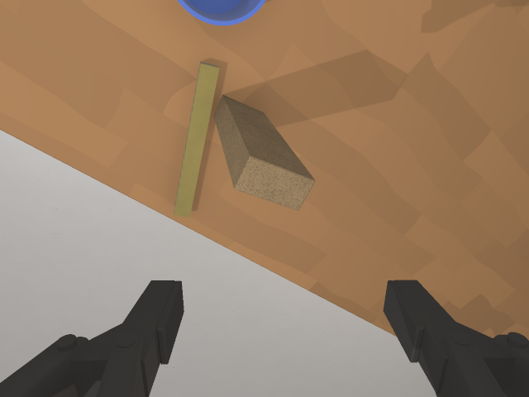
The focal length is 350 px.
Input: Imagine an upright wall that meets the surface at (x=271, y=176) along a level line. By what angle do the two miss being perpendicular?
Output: 0°
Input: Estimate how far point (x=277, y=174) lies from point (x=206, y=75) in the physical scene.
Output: 171 mm
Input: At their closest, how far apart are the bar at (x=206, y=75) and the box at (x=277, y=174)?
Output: 5 mm
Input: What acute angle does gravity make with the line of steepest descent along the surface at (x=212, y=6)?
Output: 90°
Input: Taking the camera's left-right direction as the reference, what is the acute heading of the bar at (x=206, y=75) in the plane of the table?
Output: 75°
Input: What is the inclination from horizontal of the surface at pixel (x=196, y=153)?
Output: 0°
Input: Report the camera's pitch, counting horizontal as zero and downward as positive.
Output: 59°
